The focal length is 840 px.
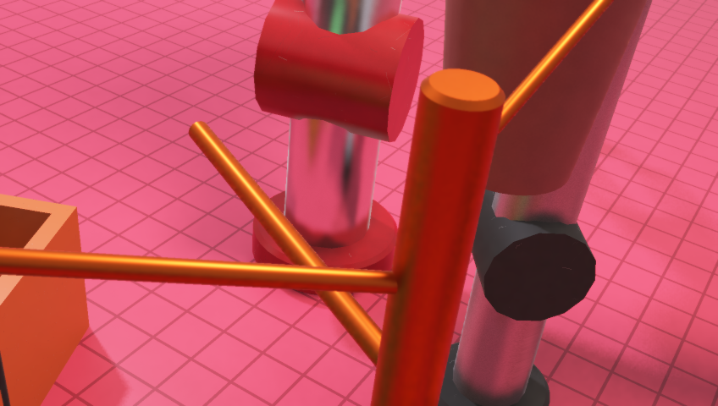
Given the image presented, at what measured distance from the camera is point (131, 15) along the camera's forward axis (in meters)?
1.236

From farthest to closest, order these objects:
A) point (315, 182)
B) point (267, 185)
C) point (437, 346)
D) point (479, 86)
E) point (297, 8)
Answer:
point (267, 185), point (315, 182), point (297, 8), point (437, 346), point (479, 86)

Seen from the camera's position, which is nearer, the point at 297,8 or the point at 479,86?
the point at 479,86

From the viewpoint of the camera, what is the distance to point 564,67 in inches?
12.19

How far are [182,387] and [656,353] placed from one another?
408 millimetres

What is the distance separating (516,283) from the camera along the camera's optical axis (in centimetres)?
53.1

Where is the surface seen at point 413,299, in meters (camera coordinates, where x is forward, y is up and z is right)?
(0.246, -0.028, 0.016)

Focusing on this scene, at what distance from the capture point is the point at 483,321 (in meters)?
0.578

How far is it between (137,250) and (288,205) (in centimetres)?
15.1

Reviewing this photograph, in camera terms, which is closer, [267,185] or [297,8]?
[297,8]

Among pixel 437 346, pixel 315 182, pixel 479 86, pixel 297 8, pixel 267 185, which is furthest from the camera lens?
pixel 267 185

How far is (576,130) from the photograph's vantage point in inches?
13.19

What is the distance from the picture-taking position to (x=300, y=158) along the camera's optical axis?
0.715m

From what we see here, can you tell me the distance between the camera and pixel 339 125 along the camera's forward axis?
0.682m

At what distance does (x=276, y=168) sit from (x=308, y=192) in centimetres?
20.4

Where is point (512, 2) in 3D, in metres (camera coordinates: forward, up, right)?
(0.298, 0.071, 0.055)

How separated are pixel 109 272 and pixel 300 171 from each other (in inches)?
19.84

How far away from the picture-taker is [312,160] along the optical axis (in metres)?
0.708

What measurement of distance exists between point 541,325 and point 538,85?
0.355 m

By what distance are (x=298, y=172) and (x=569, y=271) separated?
10.95 inches

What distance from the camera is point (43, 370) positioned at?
0.612m

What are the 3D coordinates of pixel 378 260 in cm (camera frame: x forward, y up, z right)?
(75.2, -5.1, 1.7)

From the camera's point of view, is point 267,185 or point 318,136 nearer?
point 318,136
